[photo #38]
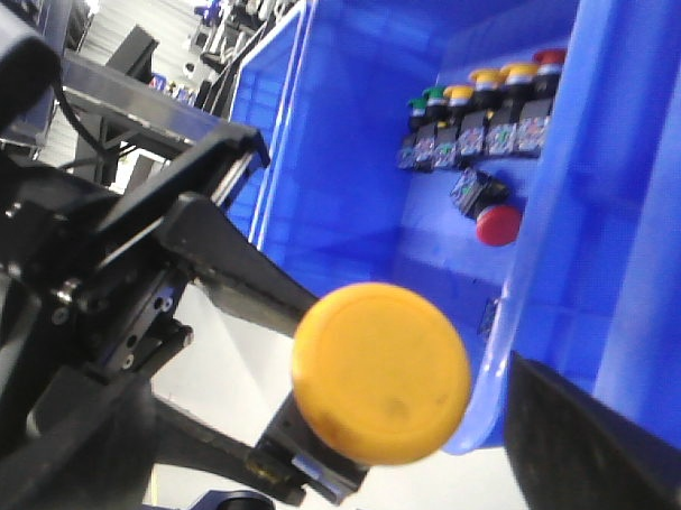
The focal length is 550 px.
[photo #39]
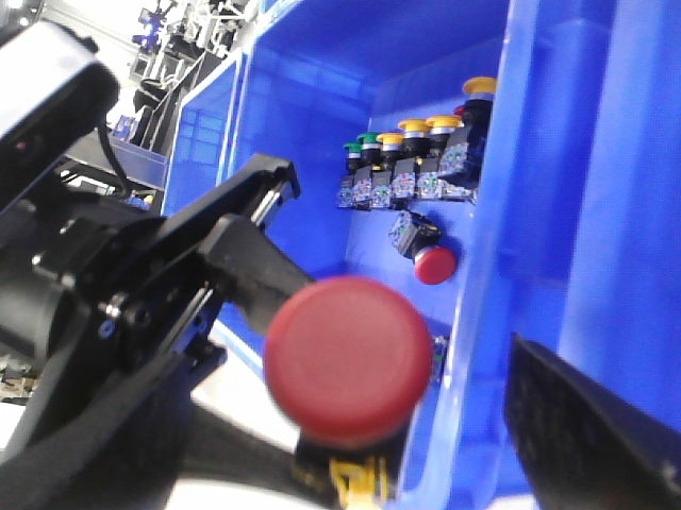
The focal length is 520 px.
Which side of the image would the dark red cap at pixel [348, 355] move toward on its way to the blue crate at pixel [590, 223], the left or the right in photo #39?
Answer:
Right
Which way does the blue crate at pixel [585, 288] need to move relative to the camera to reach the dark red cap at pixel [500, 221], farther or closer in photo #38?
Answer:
Farther
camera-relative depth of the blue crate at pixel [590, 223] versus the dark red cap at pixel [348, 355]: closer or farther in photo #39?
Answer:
Farther
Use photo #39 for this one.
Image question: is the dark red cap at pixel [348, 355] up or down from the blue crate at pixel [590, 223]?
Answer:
Down
